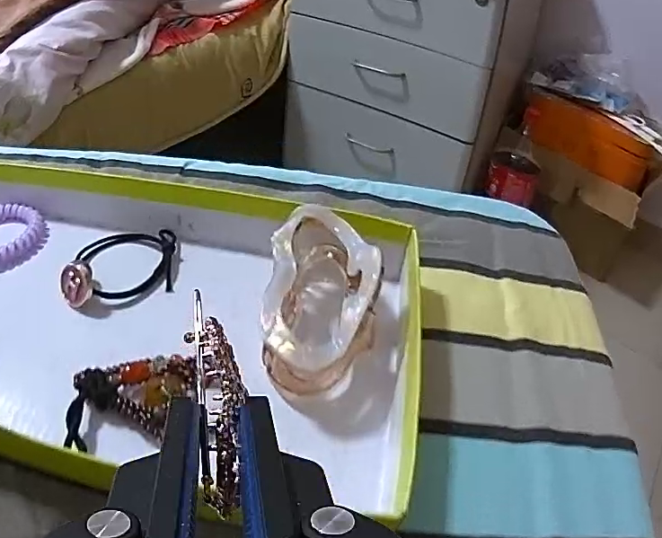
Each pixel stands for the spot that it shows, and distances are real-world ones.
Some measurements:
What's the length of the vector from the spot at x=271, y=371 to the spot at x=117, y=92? 67.3cm.
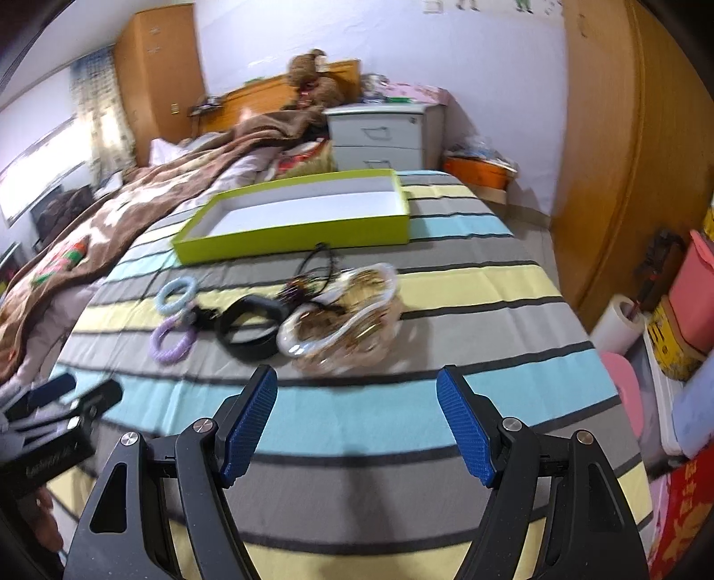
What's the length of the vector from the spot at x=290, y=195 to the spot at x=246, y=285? 19.2cm.
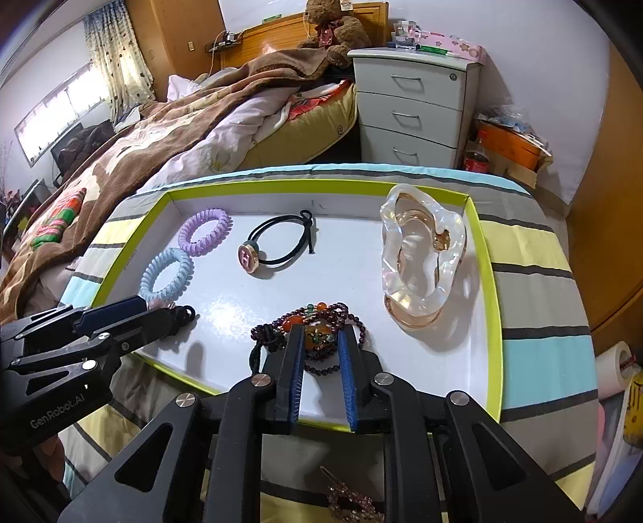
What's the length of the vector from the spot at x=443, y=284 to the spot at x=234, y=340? 12.2cm.
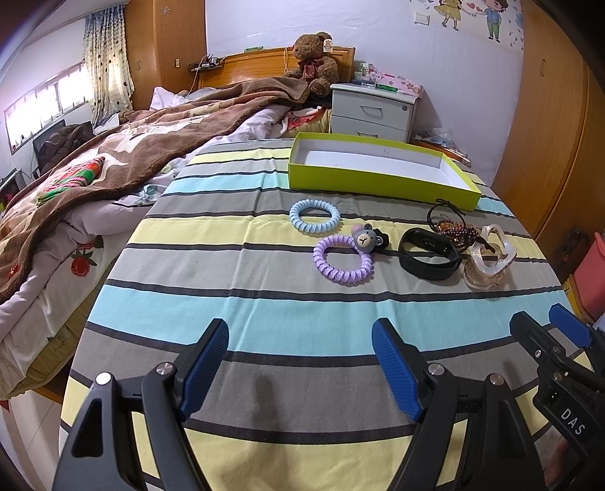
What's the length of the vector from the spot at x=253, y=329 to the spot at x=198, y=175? 27.3cm.
